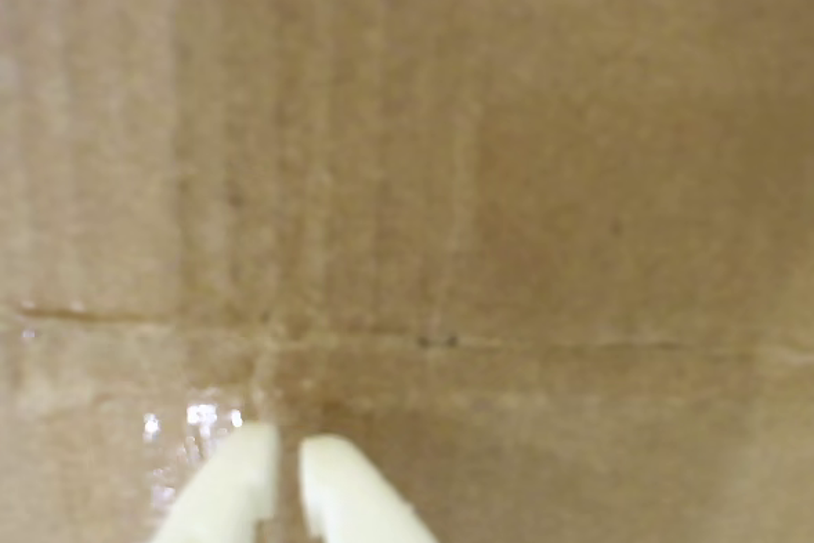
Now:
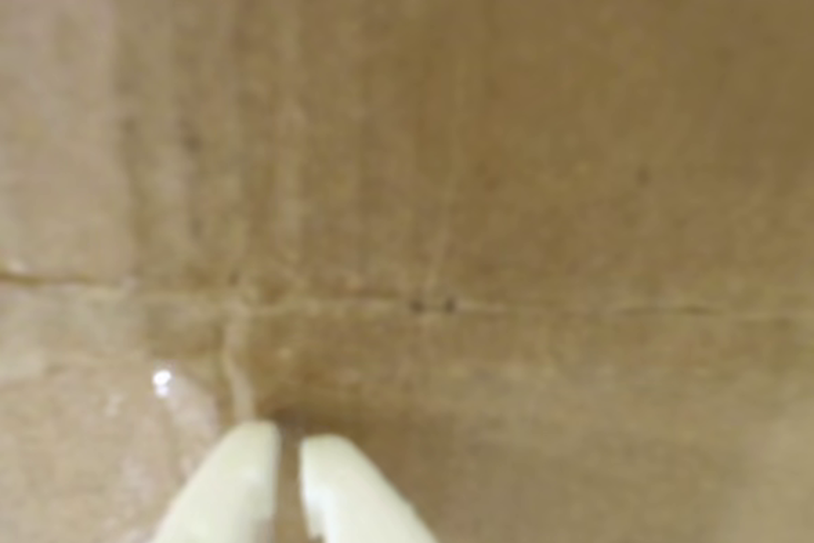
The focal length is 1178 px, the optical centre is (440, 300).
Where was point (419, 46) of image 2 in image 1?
[428, 122]
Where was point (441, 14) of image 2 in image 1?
[446, 96]
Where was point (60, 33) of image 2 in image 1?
[131, 109]
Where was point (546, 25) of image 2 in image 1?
[532, 106]
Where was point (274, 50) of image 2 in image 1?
[308, 124]
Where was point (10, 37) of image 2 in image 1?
[89, 112]
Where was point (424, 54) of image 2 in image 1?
[432, 129]
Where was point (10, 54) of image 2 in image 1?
[88, 126]
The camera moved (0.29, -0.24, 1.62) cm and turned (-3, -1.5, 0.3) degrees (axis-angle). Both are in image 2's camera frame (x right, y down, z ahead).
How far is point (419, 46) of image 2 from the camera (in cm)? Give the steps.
Match in image 1: (428, 122)
Lens distortion: small
Corrected for the turn = (428, 122) rotated by (3, 1.5, -0.3) degrees = (458, 58)
Parallax in x = 458 - 419 = 39 px
Pixels from centre = 458 - 440 = 18 px
Depth = (focal length * move right - pixels from centre * move ahead) / parallax = (1178 * 0.29 - 18 * 1.62) / 39 = (341.62 - 29.16) / 39 = 312.46 / 39 = 8.0 cm
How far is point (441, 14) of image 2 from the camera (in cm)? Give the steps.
Match in image 1: (446, 96)
Lens distortion: small
Corrected for the turn = (446, 96) rotated by (3, 1.5, -0.3) degrees = (476, 32)
Parallax in x = 476 - 441 = 35 px
Pixels from centre = 476 - 440 = 36 px
Depth = (focal length * move right - pixels from centre * move ahead) / parallax = (1178 * 0.29 - 36 * 1.62) / 35 = (341.62 - 58.32) / 35 = 283.3 / 35 = 8.1 cm
